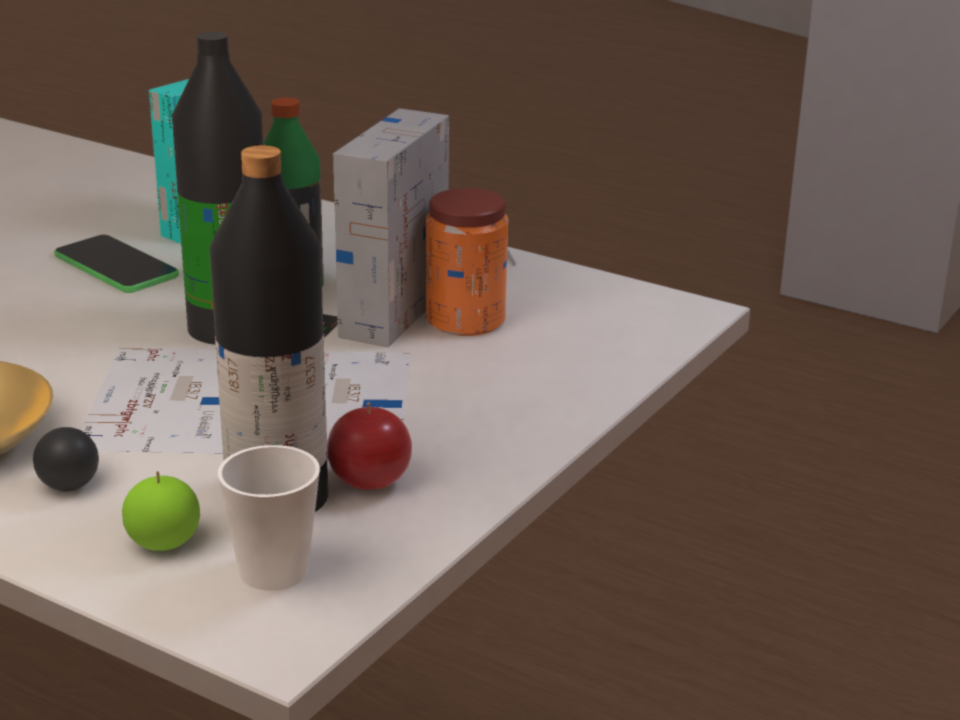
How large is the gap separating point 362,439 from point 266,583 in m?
0.163

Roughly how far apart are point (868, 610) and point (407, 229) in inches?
43.28

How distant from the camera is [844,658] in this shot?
2.235m

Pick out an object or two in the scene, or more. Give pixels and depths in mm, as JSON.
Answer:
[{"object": "phone", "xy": [116, 263], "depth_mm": 1785}, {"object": "bottle", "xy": [269, 319], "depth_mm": 1237}]

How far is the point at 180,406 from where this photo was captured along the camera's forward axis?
4.924 feet

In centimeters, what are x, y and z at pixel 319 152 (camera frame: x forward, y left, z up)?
(413.2, 42.1, 54.4)

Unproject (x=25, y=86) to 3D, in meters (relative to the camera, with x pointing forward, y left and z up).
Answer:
(4.610, 1.329, 0.800)

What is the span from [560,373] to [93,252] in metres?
0.592

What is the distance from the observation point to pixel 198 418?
4.857 feet

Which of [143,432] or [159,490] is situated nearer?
[159,490]

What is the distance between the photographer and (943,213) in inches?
121.84

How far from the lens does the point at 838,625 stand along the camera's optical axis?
2305mm

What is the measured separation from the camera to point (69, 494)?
4.450ft

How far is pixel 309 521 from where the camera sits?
1.221 metres

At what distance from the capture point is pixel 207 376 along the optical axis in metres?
1.557

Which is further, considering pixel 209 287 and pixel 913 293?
pixel 913 293

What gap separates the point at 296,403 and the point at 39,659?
3.622 feet

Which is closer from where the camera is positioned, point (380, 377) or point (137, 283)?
point (380, 377)
